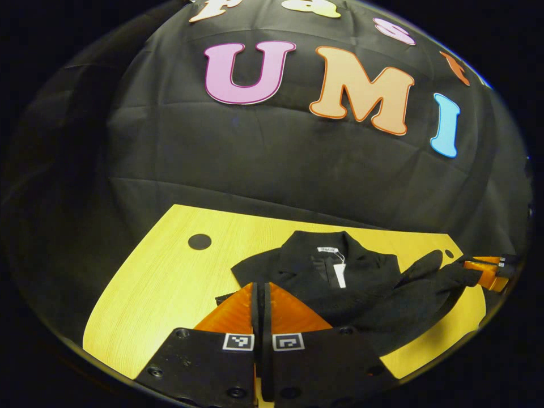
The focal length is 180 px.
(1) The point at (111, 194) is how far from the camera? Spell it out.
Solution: fifty-one centimetres
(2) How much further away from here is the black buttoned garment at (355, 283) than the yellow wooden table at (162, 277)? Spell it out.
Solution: four centimetres
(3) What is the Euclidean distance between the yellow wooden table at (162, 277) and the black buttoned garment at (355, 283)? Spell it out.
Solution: thirty-five centimetres
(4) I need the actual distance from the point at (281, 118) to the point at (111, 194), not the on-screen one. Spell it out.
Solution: seventy-two centimetres
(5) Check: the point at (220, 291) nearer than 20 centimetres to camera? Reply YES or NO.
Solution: NO
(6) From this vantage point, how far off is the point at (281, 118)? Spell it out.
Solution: forty-seven centimetres
